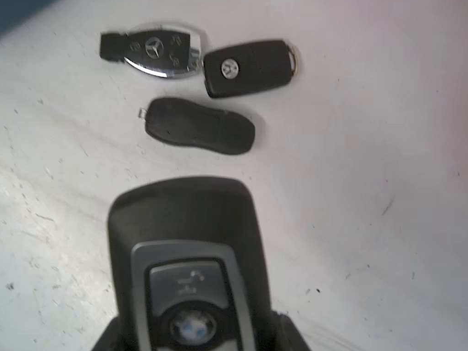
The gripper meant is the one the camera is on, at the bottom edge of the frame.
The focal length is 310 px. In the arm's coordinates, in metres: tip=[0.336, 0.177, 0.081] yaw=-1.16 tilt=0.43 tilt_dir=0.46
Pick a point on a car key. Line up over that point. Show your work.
Car key: pixel (186, 266)
Spot straight below the gripper: (203, 336)
Offset right in the picture ~ -0.003 m
Offset up in the picture ~ 0.028 m
Picture right, in the arm's axes = (cos(yaw), sin(yaw)) = (cos(-1.16), sin(-1.16)) = (0.399, -0.917)
Picture up, in the arm's axes = (-sin(yaw), cos(yaw)) = (0.917, 0.399)
Move = offset right * picture right + offset up * picture up = -0.003 * (0.399, -0.917) + 0.028 * (0.917, 0.399) = (0.024, 0.014) m
New position = tip + move = (0.336, 0.177) + (0.024, 0.014) = (0.360, 0.191) m
Length of the move = sqrt(0.024**2 + 0.014**2) = 0.028 m
Lined up before the move (within 0.02 m)? 0.028 >= 0.02, so no
